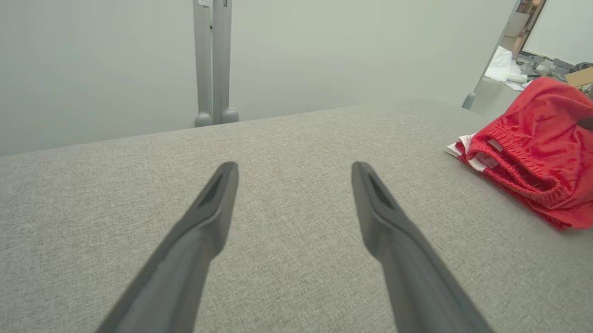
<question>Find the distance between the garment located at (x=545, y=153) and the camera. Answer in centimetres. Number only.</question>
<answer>33.2</answer>
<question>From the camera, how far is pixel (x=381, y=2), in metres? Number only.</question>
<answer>0.711</answer>
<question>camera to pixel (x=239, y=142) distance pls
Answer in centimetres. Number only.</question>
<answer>33.6</answer>
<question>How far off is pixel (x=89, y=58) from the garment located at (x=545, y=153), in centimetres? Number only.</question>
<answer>68.8</answer>
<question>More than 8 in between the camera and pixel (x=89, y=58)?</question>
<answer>Yep</answer>
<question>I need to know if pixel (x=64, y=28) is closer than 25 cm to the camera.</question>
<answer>Nope</answer>
